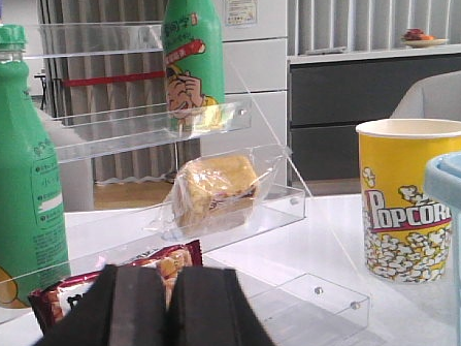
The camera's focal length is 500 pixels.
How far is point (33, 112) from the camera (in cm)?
37.1
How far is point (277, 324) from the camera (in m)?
0.518
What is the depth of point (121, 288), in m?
0.104
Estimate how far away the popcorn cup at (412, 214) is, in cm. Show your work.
True size ≈ 19.1 cm
Edges: (411, 282), (414, 119)
Apparent size = sqrt((414 - 411)^2 + (282 - 119)^2) = 163 px
Depth = focal length * true size / apparent size = 500 * 19.1 / 163 = 58.6 cm
